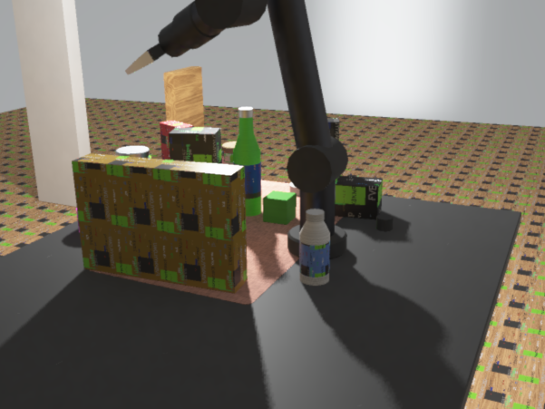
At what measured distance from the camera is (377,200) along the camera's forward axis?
1.370 m

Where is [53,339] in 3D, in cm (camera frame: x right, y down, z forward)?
(-31.8, 19.6, 92.4)

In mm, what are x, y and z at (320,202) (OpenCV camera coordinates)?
(86, -3, 1170)

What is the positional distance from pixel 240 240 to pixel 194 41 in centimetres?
35.2

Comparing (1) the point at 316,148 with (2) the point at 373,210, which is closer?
(1) the point at 316,148

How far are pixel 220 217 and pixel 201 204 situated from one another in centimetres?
3.7

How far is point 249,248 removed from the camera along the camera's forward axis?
1239 millimetres

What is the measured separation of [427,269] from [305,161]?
284mm

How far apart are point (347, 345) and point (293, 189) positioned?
0.683m

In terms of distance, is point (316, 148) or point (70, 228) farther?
point (70, 228)

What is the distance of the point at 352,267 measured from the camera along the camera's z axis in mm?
1155

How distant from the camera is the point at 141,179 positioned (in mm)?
1053

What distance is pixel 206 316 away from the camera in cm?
98.7

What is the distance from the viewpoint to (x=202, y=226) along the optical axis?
1040mm

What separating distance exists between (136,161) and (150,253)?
0.157m

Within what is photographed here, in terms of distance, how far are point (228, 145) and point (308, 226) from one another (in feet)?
1.802

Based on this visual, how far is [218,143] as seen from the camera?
1.440 m

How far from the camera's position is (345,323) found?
3.177 feet

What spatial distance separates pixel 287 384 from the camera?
0.820 m

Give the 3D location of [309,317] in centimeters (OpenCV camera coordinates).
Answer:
(5.6, 17.1, 98.4)
